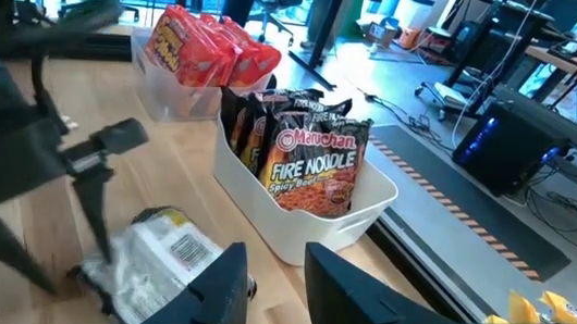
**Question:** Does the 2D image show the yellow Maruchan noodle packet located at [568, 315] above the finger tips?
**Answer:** No.

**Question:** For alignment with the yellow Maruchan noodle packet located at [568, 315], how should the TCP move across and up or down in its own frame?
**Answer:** Right by 22.9 centimetres; down by 12.0 centimetres.

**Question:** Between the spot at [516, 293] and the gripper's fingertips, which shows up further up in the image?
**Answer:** The gripper's fingertips.

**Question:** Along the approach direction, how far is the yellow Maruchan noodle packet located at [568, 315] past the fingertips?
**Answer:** 11.9 centimetres.

